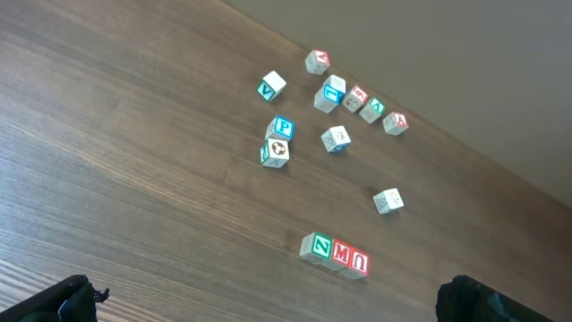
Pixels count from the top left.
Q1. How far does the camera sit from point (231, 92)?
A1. 22 inches.

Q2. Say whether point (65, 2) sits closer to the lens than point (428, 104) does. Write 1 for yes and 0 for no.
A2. 1

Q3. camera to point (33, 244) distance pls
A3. 14 inches.

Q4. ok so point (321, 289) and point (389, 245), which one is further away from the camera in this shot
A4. Point (389, 245).

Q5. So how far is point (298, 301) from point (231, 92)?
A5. 12 inches.

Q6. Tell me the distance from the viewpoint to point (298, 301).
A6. 18 inches.

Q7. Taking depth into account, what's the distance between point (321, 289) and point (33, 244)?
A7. 13 inches.

